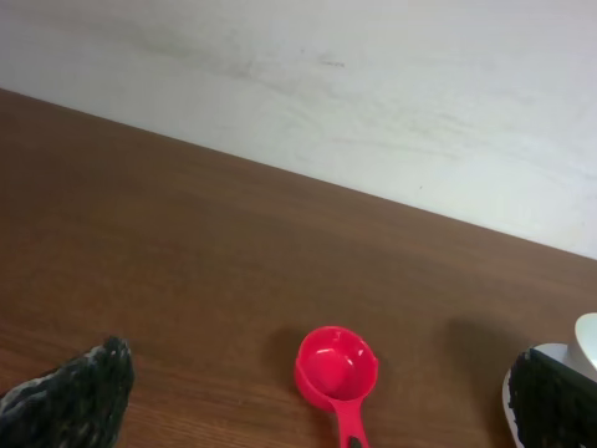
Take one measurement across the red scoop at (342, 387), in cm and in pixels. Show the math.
Real size ≈ 5.3 cm
Opposite edges: (296, 382), (370, 390)
Apparent size = √((370 - 296)² + (390 - 382)²) = 74 px
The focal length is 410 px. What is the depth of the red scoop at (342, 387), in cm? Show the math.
Distance from the camera = focal length × real size / apparent size = 410 × 5.3 / 74 = 29.4 cm
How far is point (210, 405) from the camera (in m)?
0.27
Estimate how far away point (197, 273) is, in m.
0.37
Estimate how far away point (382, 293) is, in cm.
42.1
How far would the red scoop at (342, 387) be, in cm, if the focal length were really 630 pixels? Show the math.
Distance from the camera = focal length × real size / apparent size = 630 × 5.3 / 74 = 45.1 cm
